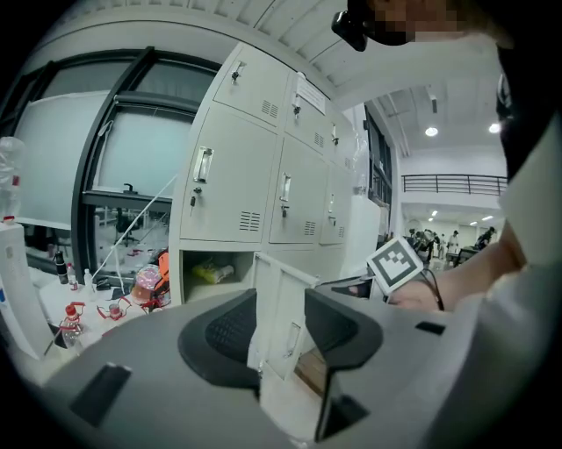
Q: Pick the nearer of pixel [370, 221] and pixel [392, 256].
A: pixel [392, 256]
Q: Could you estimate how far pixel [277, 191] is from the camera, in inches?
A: 19.0 inches
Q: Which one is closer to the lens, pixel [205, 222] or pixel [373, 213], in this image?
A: pixel [205, 222]
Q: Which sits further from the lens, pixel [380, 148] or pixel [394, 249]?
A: pixel [380, 148]
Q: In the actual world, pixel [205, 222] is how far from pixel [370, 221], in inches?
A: 42.3 inches
